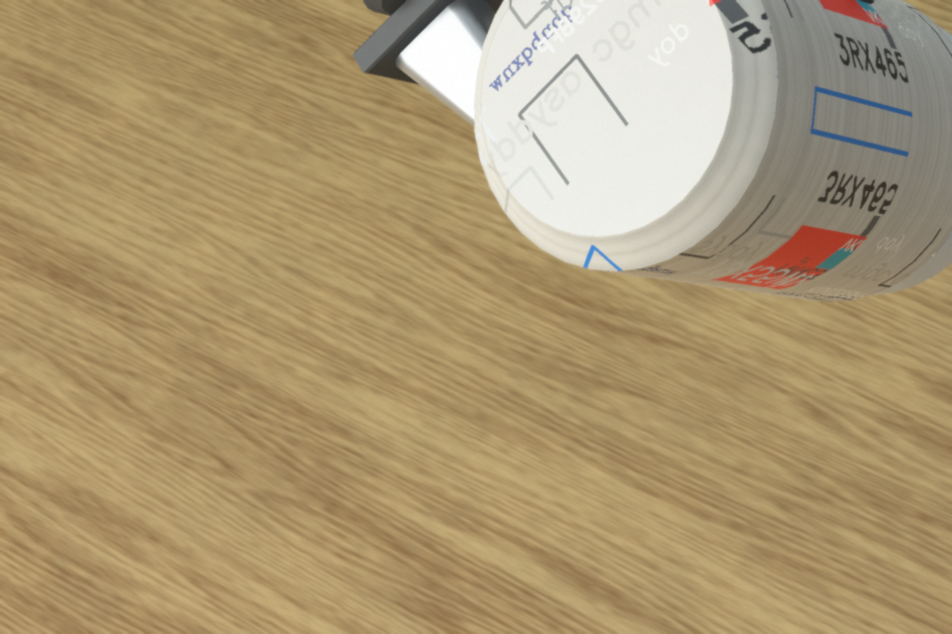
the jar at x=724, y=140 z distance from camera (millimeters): 533
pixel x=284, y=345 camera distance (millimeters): 1829
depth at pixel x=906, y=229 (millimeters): 592
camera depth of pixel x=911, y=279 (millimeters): 626
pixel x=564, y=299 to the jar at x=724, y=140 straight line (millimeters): 1234
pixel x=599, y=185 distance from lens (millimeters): 546
